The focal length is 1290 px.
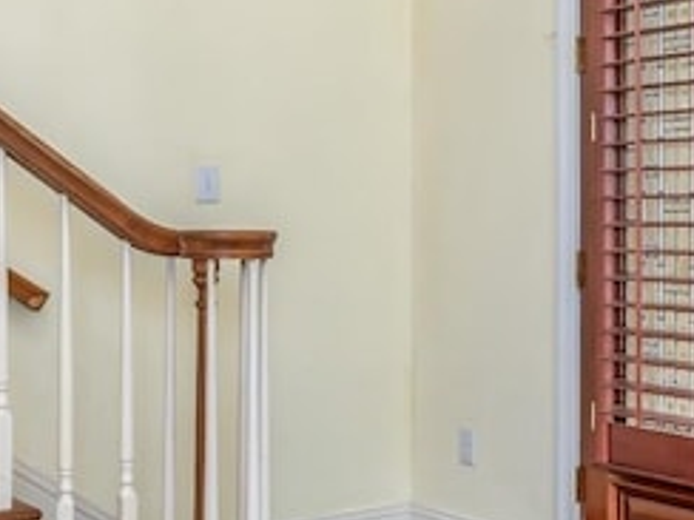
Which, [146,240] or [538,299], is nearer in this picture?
[146,240]

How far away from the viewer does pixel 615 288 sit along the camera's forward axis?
352cm

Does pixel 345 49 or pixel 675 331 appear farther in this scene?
pixel 345 49

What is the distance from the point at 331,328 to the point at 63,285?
168 cm

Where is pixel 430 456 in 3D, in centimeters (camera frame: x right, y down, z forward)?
(28, 64, 427)

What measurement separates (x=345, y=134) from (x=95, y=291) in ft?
3.13

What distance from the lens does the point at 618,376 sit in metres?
3.52

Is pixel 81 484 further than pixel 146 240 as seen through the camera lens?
Yes

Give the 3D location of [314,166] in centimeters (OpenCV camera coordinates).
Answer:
(-10, -30, 414)

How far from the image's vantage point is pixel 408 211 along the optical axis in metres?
4.33

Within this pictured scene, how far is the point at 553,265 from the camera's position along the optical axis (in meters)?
3.77

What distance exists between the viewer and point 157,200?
12.7ft

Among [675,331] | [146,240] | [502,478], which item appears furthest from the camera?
[502,478]

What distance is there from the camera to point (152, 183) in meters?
3.85

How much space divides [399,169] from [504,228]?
1.68 feet

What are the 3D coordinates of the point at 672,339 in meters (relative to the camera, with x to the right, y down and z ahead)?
(0.85, 0.21, 3.33)

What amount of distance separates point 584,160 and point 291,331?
1.09m

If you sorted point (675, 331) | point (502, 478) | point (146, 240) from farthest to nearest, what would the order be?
point (502, 478) > point (675, 331) > point (146, 240)

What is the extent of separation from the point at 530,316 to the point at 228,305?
0.92 m

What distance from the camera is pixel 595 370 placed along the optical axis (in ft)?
11.8

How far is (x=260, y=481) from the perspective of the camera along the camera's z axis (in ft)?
8.61

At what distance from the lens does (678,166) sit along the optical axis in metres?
3.30

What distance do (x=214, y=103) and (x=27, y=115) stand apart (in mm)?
557
